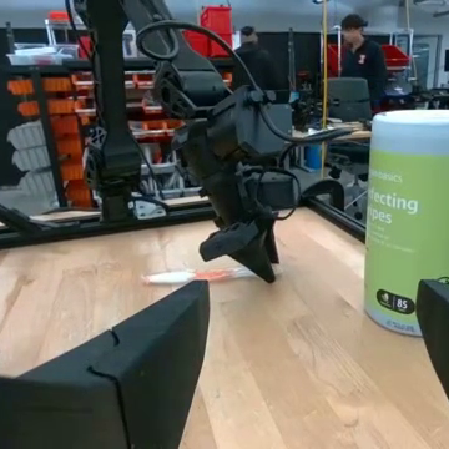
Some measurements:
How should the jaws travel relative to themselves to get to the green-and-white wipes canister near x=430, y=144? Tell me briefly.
About 4.8 in right, 0.1 in up and 9.6 in forward.

